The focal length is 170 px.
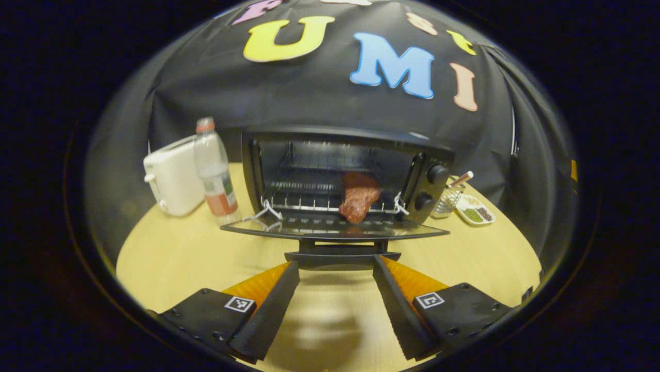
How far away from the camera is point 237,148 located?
54.5cm

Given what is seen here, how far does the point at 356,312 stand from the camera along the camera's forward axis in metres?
0.151

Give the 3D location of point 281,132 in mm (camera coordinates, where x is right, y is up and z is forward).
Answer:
(-61, 82, 188)

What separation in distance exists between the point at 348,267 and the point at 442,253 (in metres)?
0.226

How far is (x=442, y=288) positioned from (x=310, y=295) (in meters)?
0.164

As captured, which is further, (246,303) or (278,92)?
(278,92)

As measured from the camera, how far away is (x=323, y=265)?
139 millimetres

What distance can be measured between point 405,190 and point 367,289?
190mm

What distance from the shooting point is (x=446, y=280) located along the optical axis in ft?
0.604

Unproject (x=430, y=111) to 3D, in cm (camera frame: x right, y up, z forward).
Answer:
(41.9, 37.3, 52.1)

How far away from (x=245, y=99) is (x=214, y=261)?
567 millimetres

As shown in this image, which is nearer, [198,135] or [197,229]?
[198,135]

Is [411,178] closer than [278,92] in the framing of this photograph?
Yes

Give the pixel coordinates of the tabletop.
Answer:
(170,258)

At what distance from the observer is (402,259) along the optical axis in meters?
0.236

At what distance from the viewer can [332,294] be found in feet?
0.579

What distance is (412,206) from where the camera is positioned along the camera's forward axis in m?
0.269

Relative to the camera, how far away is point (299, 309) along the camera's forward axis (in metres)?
0.151
